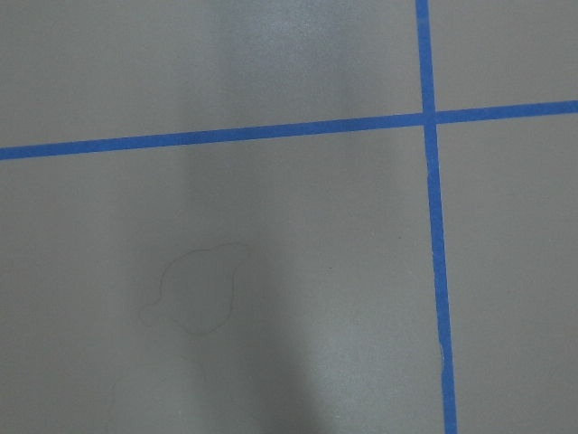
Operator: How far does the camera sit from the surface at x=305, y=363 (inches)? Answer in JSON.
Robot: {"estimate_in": 13.4}
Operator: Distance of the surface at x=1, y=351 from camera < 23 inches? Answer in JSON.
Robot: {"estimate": true}
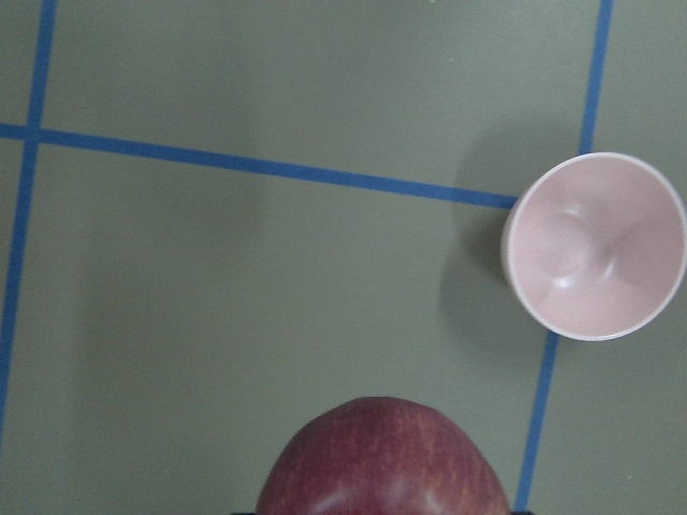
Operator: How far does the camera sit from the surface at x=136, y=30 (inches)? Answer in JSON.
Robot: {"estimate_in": 12.9}
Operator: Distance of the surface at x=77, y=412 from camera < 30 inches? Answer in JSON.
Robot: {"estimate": true}
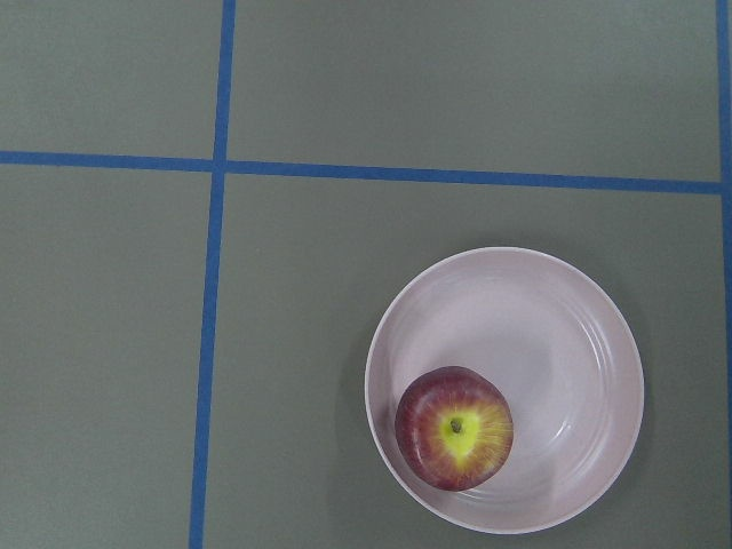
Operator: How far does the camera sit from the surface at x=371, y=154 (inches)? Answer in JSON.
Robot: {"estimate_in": 16.4}
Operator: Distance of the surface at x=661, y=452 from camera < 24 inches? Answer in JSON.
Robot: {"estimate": true}
